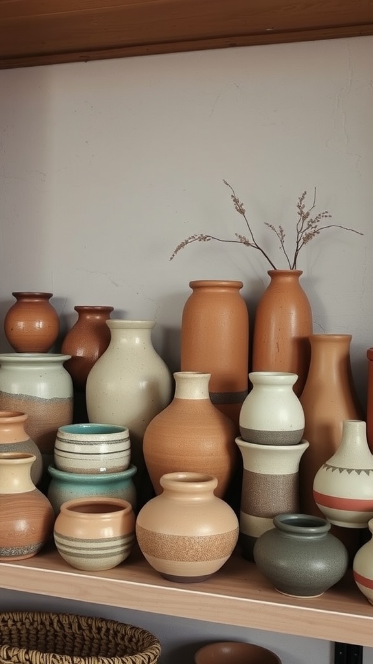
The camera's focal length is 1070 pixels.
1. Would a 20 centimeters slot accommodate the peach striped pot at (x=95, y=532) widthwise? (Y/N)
Y
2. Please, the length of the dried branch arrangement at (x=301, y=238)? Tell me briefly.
Estimated 33 centimeters.
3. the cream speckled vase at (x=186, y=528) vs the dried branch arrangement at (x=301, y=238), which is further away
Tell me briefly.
It's the dried branch arrangement.
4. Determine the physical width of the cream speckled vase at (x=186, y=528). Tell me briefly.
Roughly 15 centimeters.
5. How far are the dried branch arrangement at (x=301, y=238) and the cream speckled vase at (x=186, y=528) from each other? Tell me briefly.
Approximately 59 centimeters.
